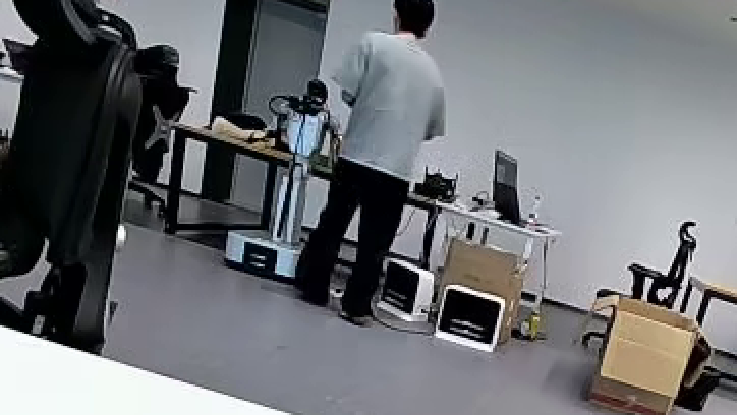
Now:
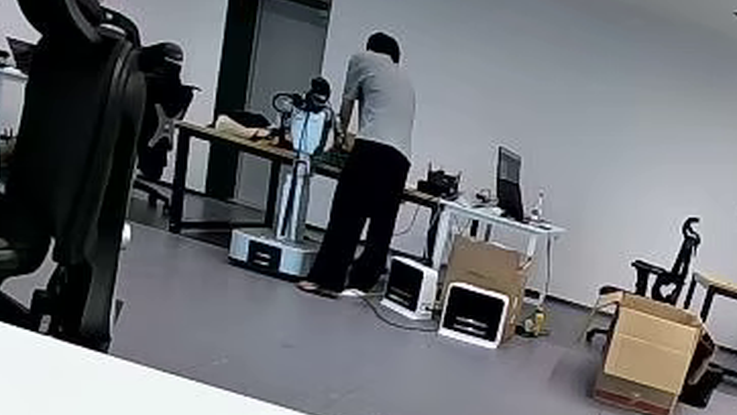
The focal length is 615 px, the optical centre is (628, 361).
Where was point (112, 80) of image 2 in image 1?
[108, 81]
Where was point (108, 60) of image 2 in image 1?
[105, 61]
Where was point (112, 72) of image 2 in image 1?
[108, 73]
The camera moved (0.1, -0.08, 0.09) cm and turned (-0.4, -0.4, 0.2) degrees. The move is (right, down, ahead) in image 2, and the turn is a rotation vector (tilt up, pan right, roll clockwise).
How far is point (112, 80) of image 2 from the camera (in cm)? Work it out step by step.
Match in image 1: (108, 81)
Lens distortion: small
With the camera's turn undone = (108, 81) rotated by (0.4, 0.4, -0.2) degrees = (113, 79)
Parallax in x = 113 - 112 = 1 px, too small to triangulate
Estimated depth ~ 90.1 cm
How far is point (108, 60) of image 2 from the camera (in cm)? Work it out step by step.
Match in image 1: (105, 61)
Lens distortion: small
With the camera's turn undone = (105, 61) rotated by (0.4, 0.4, -0.2) degrees = (110, 59)
Parallax in x = 110 - 108 = 2 px, too small to triangulate
Estimated depth ~ 89.7 cm
